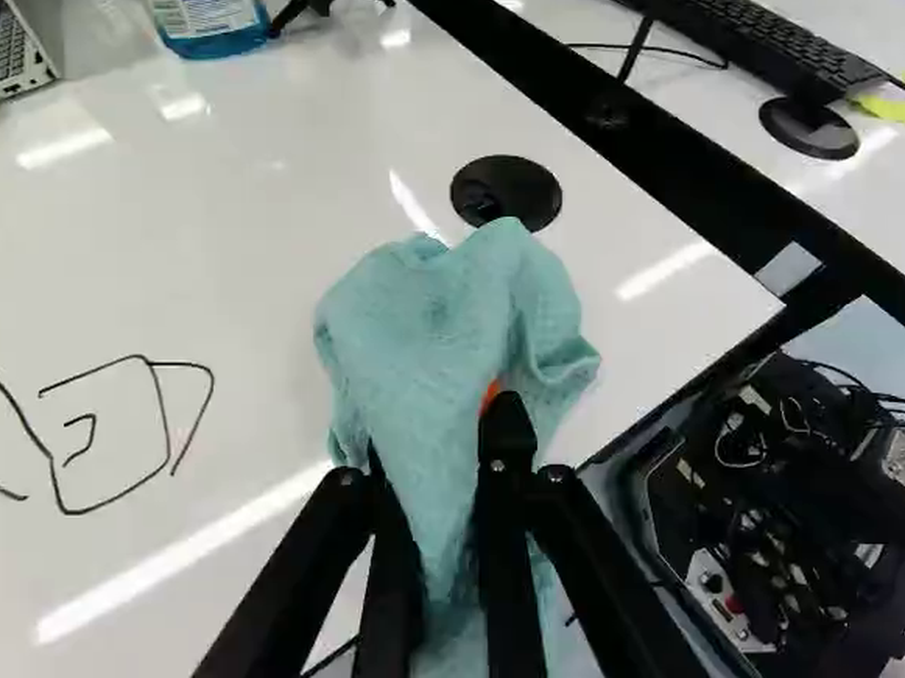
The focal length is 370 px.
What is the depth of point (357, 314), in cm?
14.9
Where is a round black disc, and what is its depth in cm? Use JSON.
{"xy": [503, 189], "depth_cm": 29.8}
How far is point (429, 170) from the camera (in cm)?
30.9
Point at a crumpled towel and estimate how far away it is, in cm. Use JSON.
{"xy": [438, 328], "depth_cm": 15.1}
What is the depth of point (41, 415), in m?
0.209
